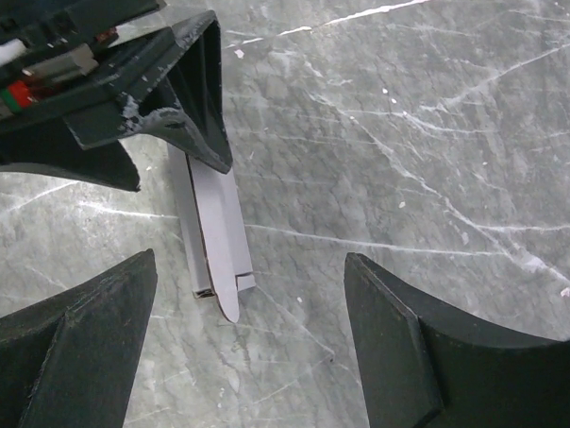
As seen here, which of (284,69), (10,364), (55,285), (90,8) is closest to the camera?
(10,364)

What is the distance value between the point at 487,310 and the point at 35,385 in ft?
1.044

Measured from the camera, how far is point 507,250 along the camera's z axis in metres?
0.323

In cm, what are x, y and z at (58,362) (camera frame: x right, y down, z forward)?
(-4.5, 2.9, 7.8)

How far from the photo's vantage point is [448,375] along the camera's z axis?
0.068m

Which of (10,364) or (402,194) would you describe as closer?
(10,364)

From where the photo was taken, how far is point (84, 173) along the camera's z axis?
20.3cm

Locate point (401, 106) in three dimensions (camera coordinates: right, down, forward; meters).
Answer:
(0.094, -0.087, 0.334)

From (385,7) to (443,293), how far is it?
0.238 meters

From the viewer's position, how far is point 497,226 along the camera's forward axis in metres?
0.325

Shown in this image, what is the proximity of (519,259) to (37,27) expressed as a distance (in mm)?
339

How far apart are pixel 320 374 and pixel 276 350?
3.6 centimetres

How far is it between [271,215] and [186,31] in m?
0.177

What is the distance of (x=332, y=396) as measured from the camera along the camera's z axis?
0.991 feet

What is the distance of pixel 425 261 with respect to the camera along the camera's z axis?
0.319 m

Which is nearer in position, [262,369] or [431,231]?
[262,369]

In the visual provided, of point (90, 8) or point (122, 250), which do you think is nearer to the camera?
point (90, 8)

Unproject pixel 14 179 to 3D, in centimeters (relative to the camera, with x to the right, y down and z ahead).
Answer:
(-21.3, -2.7, 31.0)

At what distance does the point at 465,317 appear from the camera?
88 mm

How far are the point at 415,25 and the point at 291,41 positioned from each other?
0.345 feet

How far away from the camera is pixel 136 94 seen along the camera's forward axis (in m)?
0.116

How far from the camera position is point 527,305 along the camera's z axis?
31.8 cm

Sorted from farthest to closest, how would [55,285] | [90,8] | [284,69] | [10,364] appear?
[284,69], [55,285], [90,8], [10,364]
